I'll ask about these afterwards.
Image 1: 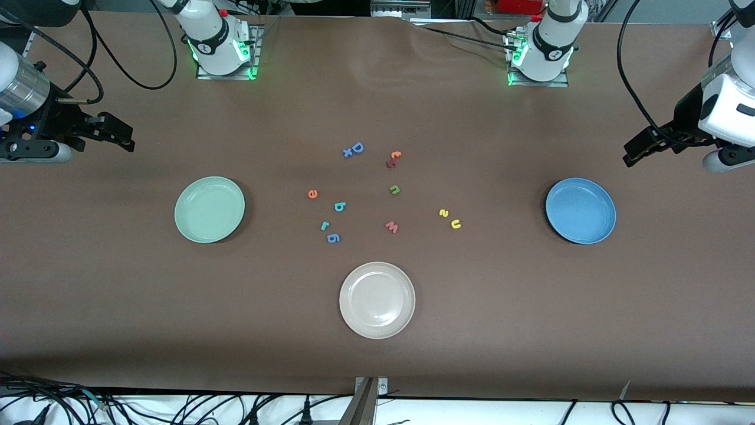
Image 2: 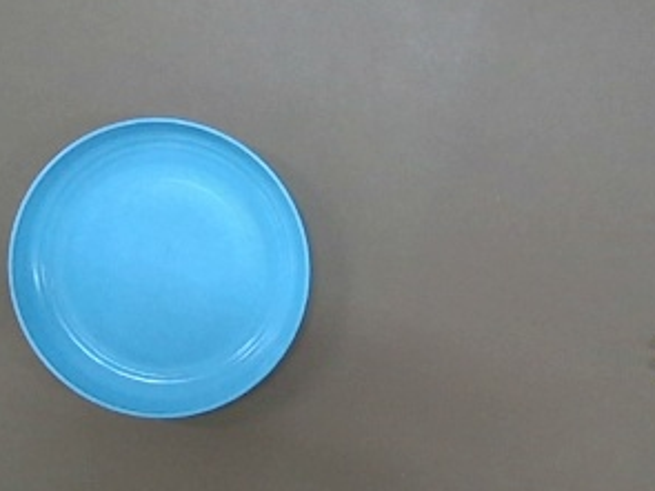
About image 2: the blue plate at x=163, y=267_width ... 199 mm
